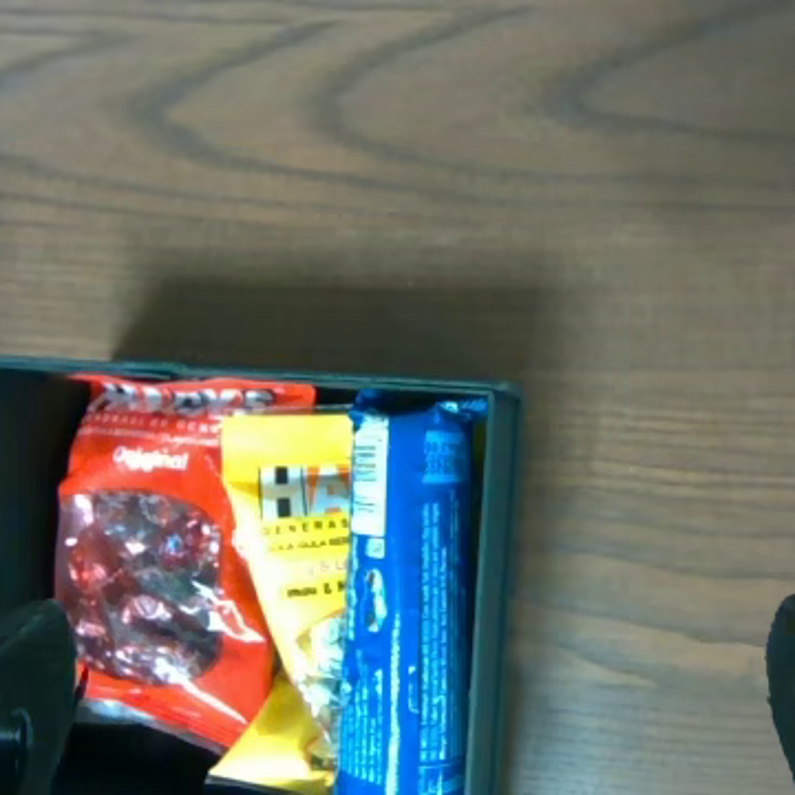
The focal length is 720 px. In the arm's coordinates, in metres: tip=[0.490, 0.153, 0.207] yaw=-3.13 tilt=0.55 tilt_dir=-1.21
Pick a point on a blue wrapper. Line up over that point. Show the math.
Blue wrapper: at (409, 592)
Going straight down, the gripper lands at: (508, 530)
Offset right in the image ≈ -0.030 m
Offset up in the image ≈ -0.018 m
Image right, in the arm's axes = (cos(yaw), sin(yaw)) = (cos(-3.13), sin(-3.13)) = (-1.000, -0.012)
Image up, in the arm's axes = (-sin(yaw), cos(yaw)) = (0.012, -1.000)
Move = offset right × image right + offset up × image up = -0.030 × (-1.000, -0.012) + (-0.018) × (0.012, -1.000) = (0.030, 0.018) m
Target = tip + move = (0.490, 0.153) + (0.030, 0.018) = (0.520, 0.171) m
Distance to move = √(0.030² + 0.018²) = 0.035 m
Lined up before moving (within 0.02 m)? 0.035 ≥ 0.02, so no
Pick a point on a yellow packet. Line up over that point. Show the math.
Yellow packet: at (288, 451)
Going straight down, the gripper lands at: (508, 530)
Offset right in the image ≈ -0.085 m
Offset up in the image ≈ 0.028 m
Image right, in the arm's axes = (cos(yaw), sin(yaw)) = (cos(-3.13), sin(-3.13)) = (-1.000, -0.012)
Image up, in the arm's axes = (-sin(yaw), cos(yaw)) = (0.012, -1.000)
Move = offset right × image right + offset up × image up = -0.085 × (-1.000, -0.012) + 0.028 × (0.012, -1.000) = (0.085, -0.027) m
Target = tip + move = (0.490, 0.153) + (0.085, -0.027) = (0.575, 0.126) m
Distance to move = √(0.085² + (-0.027)²) = 0.089 m
Lined up before moving (within 0.02 m)? 0.089 ≥ 0.02, so no
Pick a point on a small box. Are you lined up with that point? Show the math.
Small box: at (32, 409)
Going straight down, the gripper lands at: (508, 530)
Offset right in the image ≈ -0.190 m
Offset up in the image ≈ 0.044 m
Image right, in the arm's axes = (cos(yaw), sin(yaw)) = (cos(-3.13), sin(-3.13)) = (-1.000, -0.012)
Image up, in the arm's axes = (-sin(yaw), cos(yaw)) = (0.012, -1.000)
Move = offset right × image right + offset up × image up = -0.190 × (-1.000, -0.012) + 0.044 × (0.012, -1.000) = (0.191, -0.042) m
Target = tip + move = (0.490, 0.153) + (0.191, -0.042) = (0.681, 0.111) m
Distance to move = √(0.191² + (-0.042)²) = 0.196 m
Lined up (within 0.02 m)? 0.196 ≥ 0.02, so no
